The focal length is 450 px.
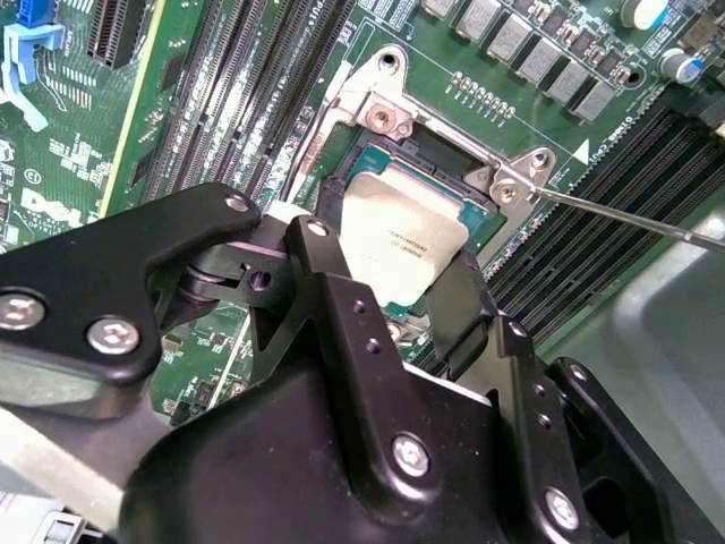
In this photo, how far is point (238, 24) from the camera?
0.385 ft

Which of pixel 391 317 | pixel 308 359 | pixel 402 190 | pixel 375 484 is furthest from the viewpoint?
pixel 391 317

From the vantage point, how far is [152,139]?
12.5 centimetres

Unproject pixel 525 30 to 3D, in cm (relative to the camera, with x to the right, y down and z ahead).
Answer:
(4.2, -6.1, 11.3)

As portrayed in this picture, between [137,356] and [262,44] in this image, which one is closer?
[137,356]

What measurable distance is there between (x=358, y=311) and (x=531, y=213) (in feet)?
0.30

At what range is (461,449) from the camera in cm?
7.8

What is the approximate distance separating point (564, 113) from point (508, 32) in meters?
0.03

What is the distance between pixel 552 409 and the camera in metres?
0.09

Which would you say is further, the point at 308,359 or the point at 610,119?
the point at 610,119

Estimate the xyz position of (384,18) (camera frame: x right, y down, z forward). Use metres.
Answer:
(0.006, -0.066, 0.118)

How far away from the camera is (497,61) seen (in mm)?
124

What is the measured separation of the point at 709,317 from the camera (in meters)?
0.14

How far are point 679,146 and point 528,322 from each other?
0.08 m

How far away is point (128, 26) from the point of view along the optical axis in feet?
0.37

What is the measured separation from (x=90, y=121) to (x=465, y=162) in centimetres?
11.5

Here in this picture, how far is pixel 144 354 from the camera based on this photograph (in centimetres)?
6.2

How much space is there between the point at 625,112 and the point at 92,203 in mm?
172

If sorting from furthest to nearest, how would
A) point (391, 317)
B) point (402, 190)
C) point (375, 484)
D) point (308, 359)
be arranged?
1. point (391, 317)
2. point (402, 190)
3. point (308, 359)
4. point (375, 484)

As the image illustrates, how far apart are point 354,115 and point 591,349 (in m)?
0.13

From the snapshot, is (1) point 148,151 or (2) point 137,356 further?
(1) point 148,151

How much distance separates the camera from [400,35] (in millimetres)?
120

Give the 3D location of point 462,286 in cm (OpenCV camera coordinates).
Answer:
(3.1, 0.5, 13.7)
